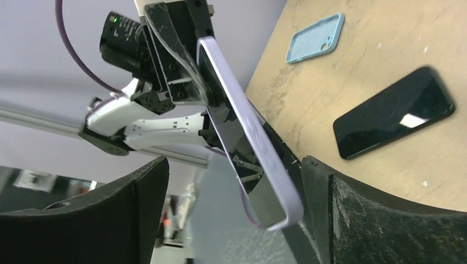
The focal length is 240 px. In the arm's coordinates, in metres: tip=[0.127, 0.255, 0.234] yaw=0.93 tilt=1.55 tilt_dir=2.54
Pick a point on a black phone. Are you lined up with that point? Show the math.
Black phone: at (414, 103)
Going straight down, the gripper lands at: (443, 212)
Offset right in the picture ≈ 0.029 m (measured parallel to the ground, though from here the point appears left of the landing spot)
Offset up in the picture ≈ 0.118 m
Picture right, in the arm's axes = (cos(yaw), sin(yaw)) = (cos(0.93), sin(0.93)) = (0.598, 0.802)
Picture up, in the arm's axes = (-sin(yaw), cos(yaw)) = (-0.802, 0.598)
Move = offset right × picture right + offset up × picture up = 0.029 × (0.598, 0.802) + 0.118 × (-0.802, 0.598) = (-0.077, 0.094) m
New position = tip + move = (0.127, 0.255) + (-0.077, 0.094) = (0.050, 0.349) m
Distance to move = √((-0.077)² + 0.094²) = 0.122 m
Lined up (within 0.02 m)? 0.122 ≥ 0.02, so no
